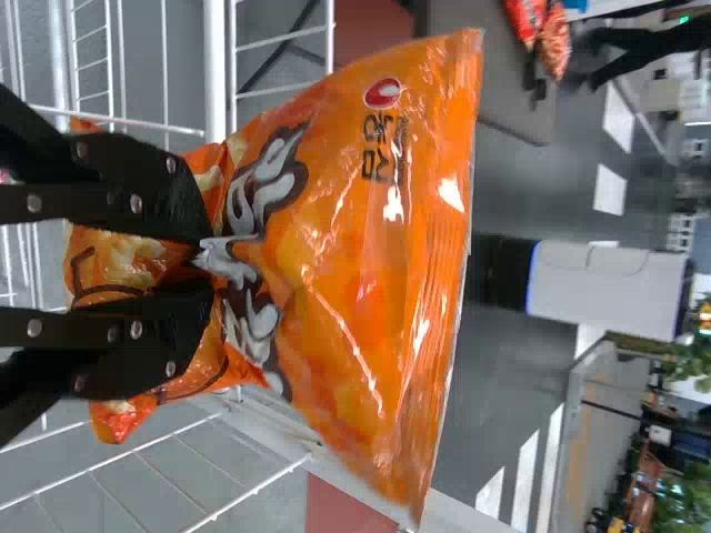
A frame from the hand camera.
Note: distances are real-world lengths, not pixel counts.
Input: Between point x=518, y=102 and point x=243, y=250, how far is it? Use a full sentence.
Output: Taking depth into account, point x=243, y=250 and point x=518, y=102 are 115.2 centimeters apart.
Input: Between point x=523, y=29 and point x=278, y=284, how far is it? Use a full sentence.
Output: Taking depth into account, point x=278, y=284 and point x=523, y=29 are 111.3 centimeters apart.
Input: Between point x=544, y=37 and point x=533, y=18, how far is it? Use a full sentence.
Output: Taking depth into account, point x=533, y=18 and point x=544, y=37 are 6.7 centimeters apart.
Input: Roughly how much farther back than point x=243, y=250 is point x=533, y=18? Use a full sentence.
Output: The distance from the camera to point x=533, y=18 minus the distance to point x=243, y=250 comes out to 87.7 centimeters.
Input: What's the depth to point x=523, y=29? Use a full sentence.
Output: Point x=523, y=29 has a depth from the camera of 101.2 centimeters.
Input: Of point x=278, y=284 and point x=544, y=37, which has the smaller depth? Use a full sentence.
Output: From the camera's viewpoint, the closer of point x=278, y=284 and point x=544, y=37 is point x=278, y=284.
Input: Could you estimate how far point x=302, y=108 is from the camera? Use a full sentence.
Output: In camera coordinates, point x=302, y=108 has a depth of 15.8 centimeters.
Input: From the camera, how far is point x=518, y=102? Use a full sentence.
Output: Point x=518, y=102 sits 112.2 centimeters from the camera.
